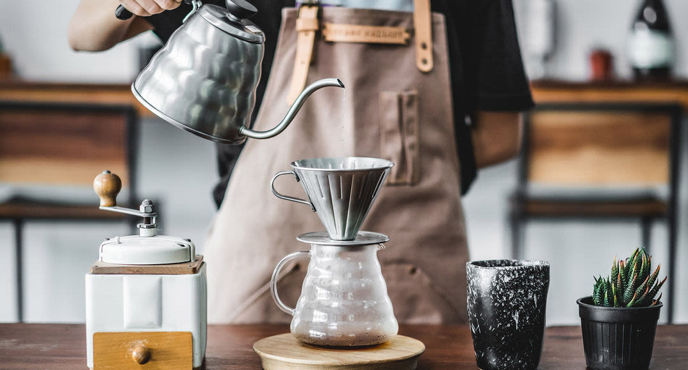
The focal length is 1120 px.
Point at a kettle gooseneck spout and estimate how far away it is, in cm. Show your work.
Position in the image: (291, 110)
Edges: (252, 138), (337, 79)
Size in pixels = √((337 − 252)² + (138 − 79)²) = 103 px
Physical size ≈ 12.1 cm
Distance = focal length × physical size ÷ size in pixels = 1120 × 12.1 ÷ 103 = 131.6 cm
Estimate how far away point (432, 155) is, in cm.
177.2
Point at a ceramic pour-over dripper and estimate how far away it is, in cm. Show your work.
Position in the image: (339, 190)
Edges: (270, 186), (379, 192)
Size in pixels = √((379 − 270)² + (192 − 186)²) = 109 px
Physical size ≈ 12.8 cm
Distance = focal length × physical size ÷ size in pixels = 1120 × 12.8 ÷ 109 = 131.5 cm
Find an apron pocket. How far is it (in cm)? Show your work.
Position in the image: (400, 135)
Edges: (397, 92), (403, 185)
Size in pixels = √((403 − 397)² + (185 − 92)²) = 93 px
Physical size ≈ 14.5 cm
Distance = focal length × physical size ÷ size in pixels = 1120 × 14.5 ÷ 93 = 174.6 cm
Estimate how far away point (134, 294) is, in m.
1.297
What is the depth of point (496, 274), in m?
1.306
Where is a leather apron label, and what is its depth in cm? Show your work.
Position in the image: (364, 34)
Edges: (323, 31), (410, 36)
Size in pixels = √((410 − 323)² + (36 − 31)²) = 87 px
Physical size ≈ 13.6 cm
Distance = focal length × physical size ÷ size in pixels = 1120 × 13.6 ÷ 87 = 175.1 cm
